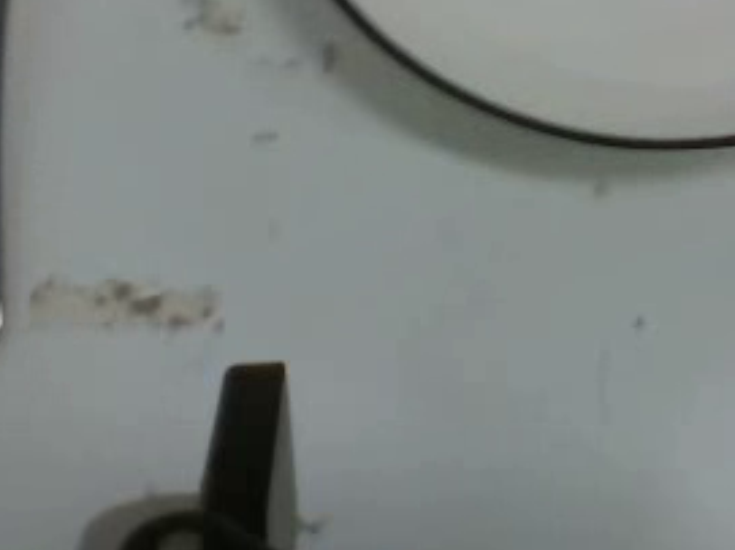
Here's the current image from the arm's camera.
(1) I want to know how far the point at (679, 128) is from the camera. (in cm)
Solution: The depth is 35 centimeters.
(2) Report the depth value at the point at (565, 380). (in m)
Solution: Its depth is about 0.36 meters.
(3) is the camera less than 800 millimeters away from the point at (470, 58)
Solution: Yes
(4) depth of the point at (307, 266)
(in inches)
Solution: That's 15 inches.
